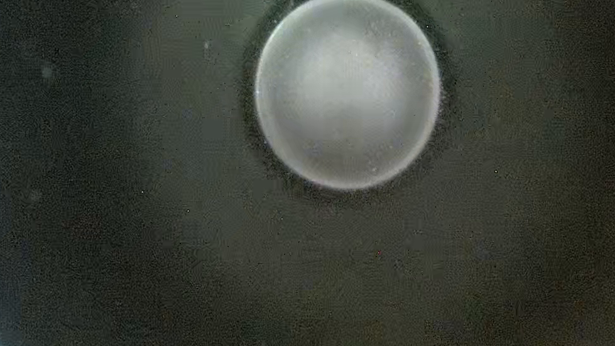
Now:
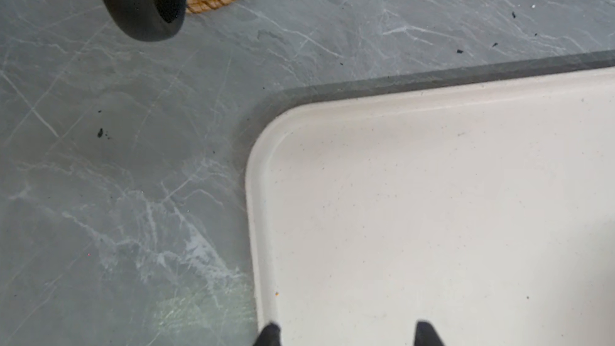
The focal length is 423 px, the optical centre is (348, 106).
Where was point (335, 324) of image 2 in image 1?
out of view
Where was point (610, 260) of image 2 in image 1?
out of view
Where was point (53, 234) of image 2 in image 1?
out of view
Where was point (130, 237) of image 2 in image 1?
out of view
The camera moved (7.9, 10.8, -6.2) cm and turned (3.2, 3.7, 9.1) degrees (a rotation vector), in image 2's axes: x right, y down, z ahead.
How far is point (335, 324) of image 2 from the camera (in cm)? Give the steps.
Match in image 1: out of view, so can't triangulate
Estimated depth ~ 21.3 cm
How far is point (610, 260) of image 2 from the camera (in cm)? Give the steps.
Match in image 1: out of view, so can't triangulate
Estimated depth ~ 22.3 cm
